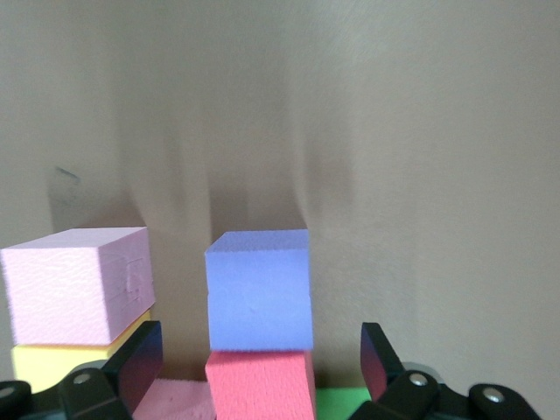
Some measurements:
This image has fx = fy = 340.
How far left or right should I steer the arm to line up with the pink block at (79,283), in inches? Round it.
left: 4 in
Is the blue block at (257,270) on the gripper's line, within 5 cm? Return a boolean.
true
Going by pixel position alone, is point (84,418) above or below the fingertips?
below
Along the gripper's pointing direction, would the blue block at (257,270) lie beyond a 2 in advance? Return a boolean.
false
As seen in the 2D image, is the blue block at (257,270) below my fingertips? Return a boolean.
false
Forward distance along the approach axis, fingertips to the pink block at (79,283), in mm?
approximately 31 mm
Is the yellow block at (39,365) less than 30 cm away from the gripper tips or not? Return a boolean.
true
